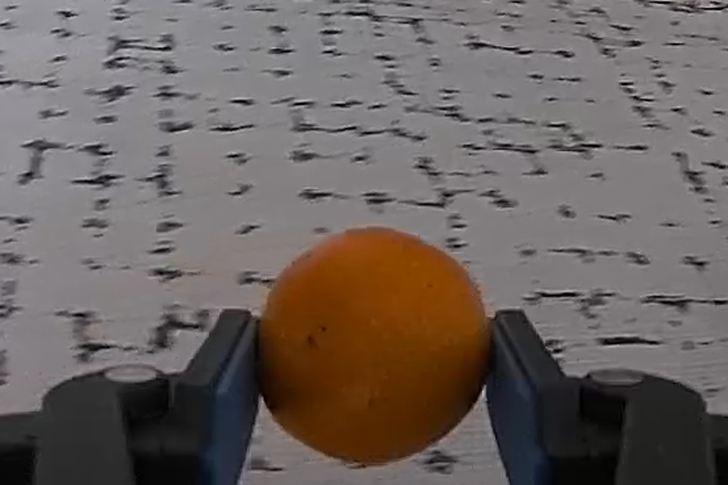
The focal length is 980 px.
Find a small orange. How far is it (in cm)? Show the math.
Pixel: (376, 329)
Edge pixels: (374, 229), (374, 463)
Size in the image = 463 - 229 = 234 px
Physical size ≈ 3.4 cm
Distance from the camera = focal length * physical size / size in the image = 980 * 3.4 / 234 = 14.2 cm
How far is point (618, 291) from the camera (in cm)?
30.1
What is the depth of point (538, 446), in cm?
10.2
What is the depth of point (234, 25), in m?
0.405
